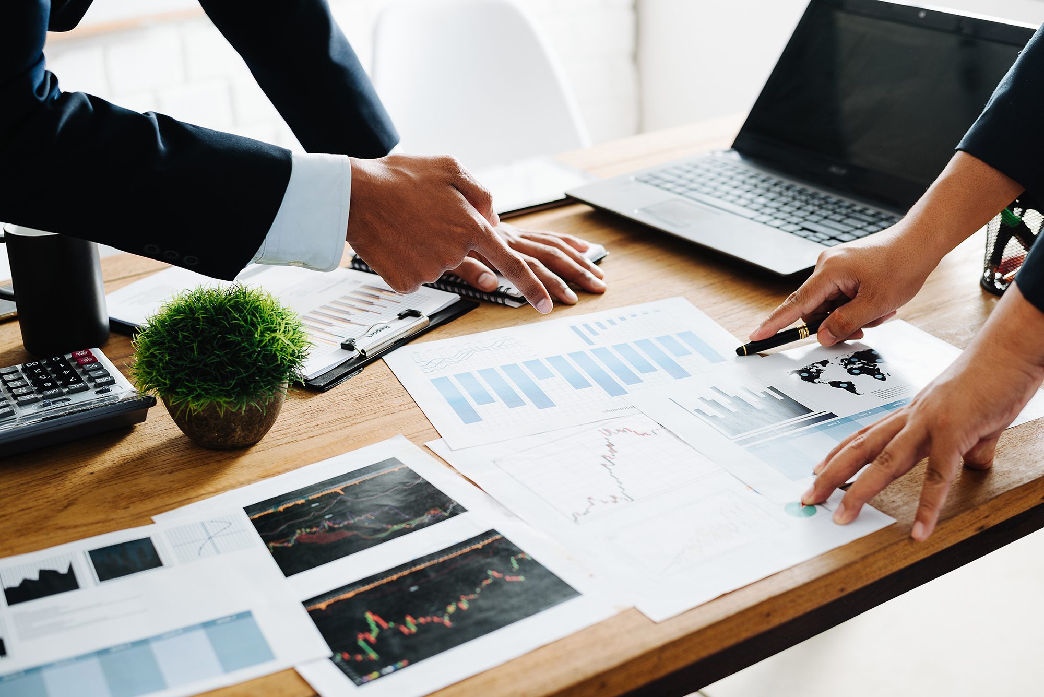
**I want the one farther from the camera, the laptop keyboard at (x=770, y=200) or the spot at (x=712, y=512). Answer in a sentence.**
The laptop keyboard at (x=770, y=200) sits farther back.

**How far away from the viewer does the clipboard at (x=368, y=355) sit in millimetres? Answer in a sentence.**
I'd estimate 1156 mm.

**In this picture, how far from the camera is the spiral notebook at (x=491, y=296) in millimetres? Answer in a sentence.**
The camera is 1259 mm from the spiral notebook at (x=491, y=296).

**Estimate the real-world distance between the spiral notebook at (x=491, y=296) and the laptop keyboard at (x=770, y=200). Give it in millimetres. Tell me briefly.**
Just about 332 mm.

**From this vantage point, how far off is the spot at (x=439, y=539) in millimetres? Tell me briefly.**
About 929 mm.

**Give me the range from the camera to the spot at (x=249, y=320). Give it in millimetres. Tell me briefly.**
About 990 mm from the camera.

